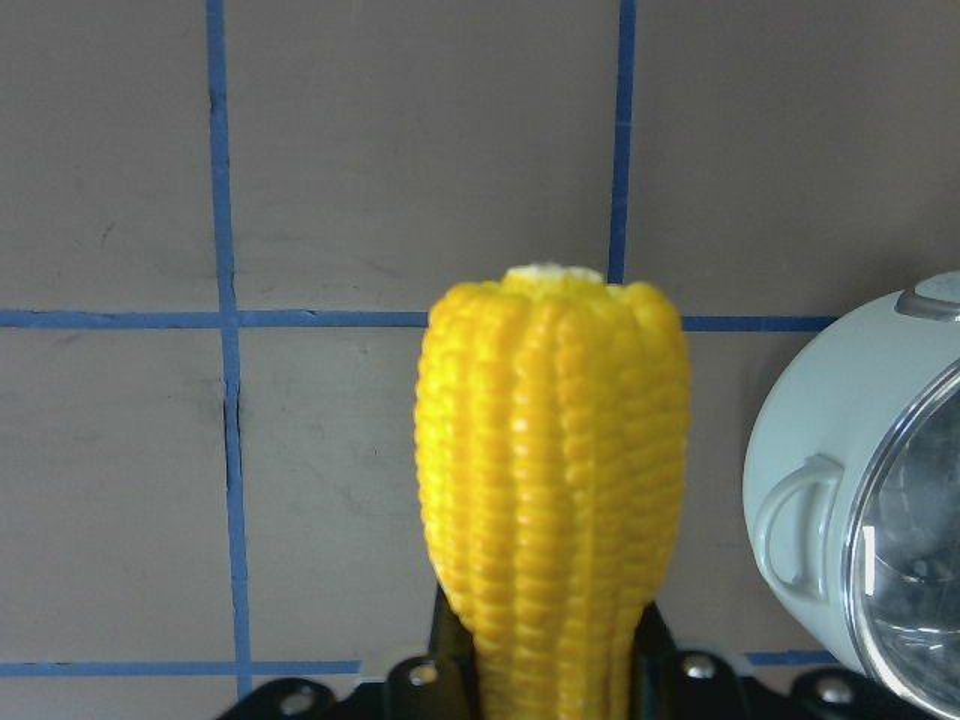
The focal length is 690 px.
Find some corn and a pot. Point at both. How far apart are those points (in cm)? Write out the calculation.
Corn: pixel (552, 479), depth ≈ 11.5 cm
Pot: pixel (810, 479), depth ≈ 33.5 cm
Offset across the image ≈ 15.1 cm
Depth offset = 33.5 − 11.5 = 22.0 cm
Distance = √(offset across the image² + depth offset²) = √(15.1² + 22.0²) = 26.7 cm
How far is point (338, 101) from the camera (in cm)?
40.8
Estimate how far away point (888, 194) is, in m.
0.435
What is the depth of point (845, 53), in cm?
41.9
